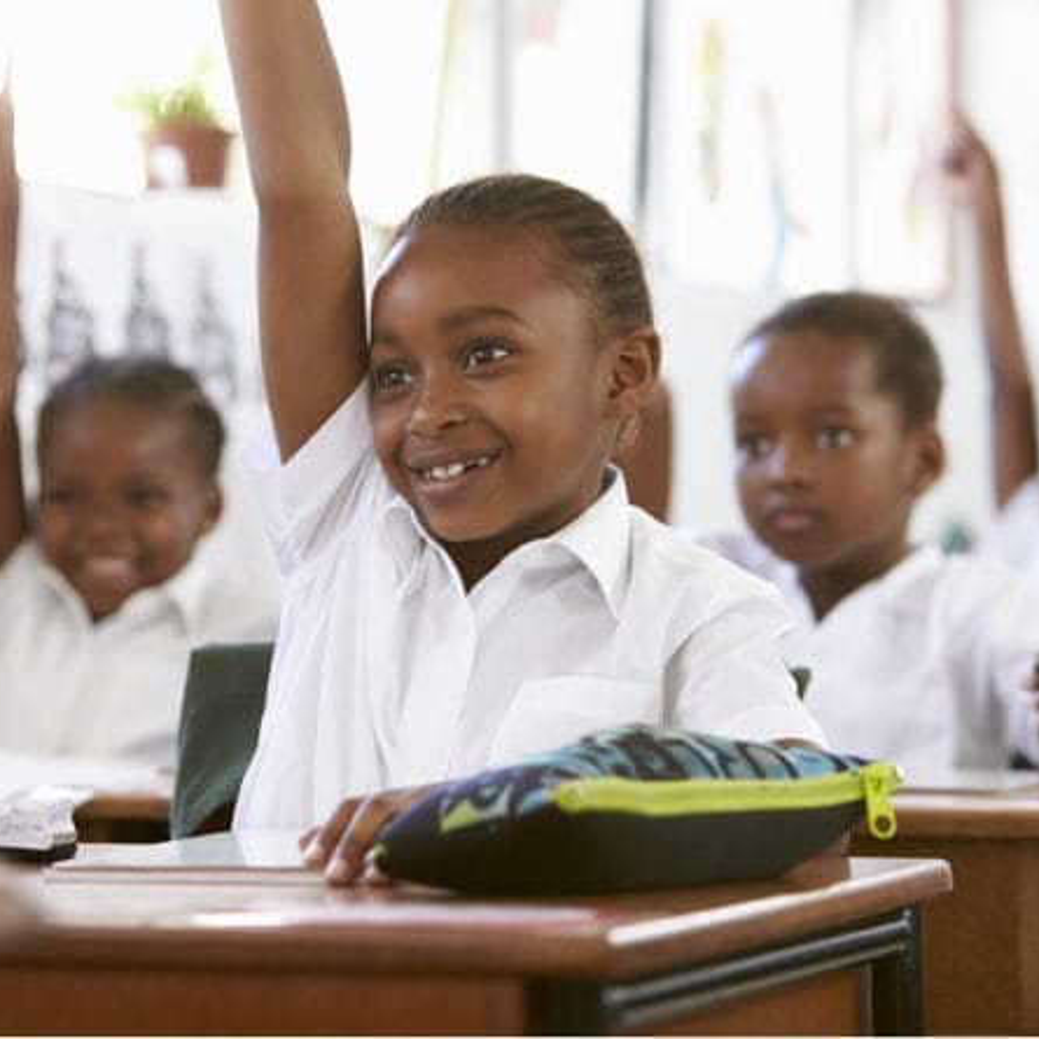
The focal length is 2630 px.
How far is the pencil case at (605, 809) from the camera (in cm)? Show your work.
Edge pixels: (382, 829), (894, 799)
Real size ≈ 28.1 cm
Apparent size = sqrt((894 - 382)^2 + (829 - 799)^2) = 513 px
Depth = focal length * real size / apparent size = 2630 * 28.1 / 513 = 144.1 cm
